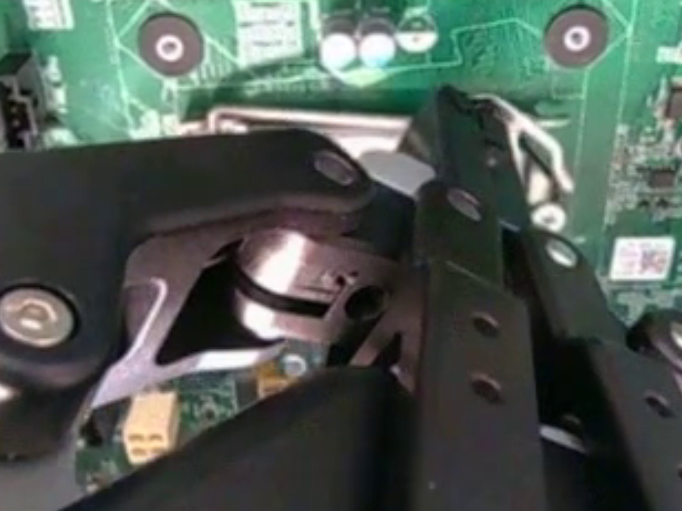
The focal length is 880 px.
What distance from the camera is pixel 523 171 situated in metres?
0.173

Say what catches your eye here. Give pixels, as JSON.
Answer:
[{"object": "shiny metal latch", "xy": [525, 149]}]

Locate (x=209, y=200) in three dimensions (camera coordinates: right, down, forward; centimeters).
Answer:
(-1.5, -0.6, 9.9)

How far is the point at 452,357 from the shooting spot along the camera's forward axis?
0.087 m

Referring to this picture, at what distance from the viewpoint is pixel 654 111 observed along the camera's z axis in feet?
0.553

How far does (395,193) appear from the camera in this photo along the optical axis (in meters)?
0.128

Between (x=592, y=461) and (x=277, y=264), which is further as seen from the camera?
(x=277, y=264)

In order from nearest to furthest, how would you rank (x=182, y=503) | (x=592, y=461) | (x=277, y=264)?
1. (x=182, y=503)
2. (x=592, y=461)
3. (x=277, y=264)

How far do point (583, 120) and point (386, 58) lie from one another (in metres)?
0.042

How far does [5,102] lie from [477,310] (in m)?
0.102

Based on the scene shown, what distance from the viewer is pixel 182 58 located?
16.3cm

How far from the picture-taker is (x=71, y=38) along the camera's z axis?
16.2cm

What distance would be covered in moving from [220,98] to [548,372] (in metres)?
0.091

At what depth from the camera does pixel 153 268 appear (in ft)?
0.311

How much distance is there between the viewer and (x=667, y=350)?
11.1 centimetres

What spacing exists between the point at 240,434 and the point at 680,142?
0.128 meters

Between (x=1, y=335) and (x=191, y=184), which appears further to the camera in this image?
(x=191, y=184)

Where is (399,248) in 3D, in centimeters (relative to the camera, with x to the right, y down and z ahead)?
(0.8, -0.1, 11.8)
